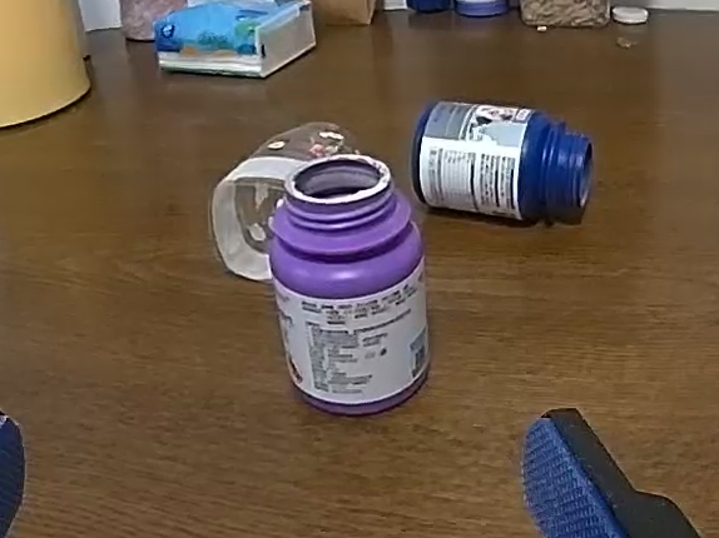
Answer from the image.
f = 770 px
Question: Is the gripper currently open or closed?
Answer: The gripper is open.

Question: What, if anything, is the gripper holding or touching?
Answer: The gripper is not holding or touching anything.

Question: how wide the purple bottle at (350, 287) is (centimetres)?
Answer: Roughly 5.9 cm

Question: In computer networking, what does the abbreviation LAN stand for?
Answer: Local area network

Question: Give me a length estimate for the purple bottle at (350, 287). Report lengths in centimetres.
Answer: Roughly 10.8 cm

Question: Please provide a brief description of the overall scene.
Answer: An uncapped purple bottle with a white label stands on a brown wood-grain surface, with a clear plastic container on its side behind it. A dark blue bottle, also uncapped, lies on its side nearby. A blue and white package, part of a yellow object and several other items are visible in the background.

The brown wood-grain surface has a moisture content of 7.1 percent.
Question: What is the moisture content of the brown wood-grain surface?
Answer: 7.1 percent

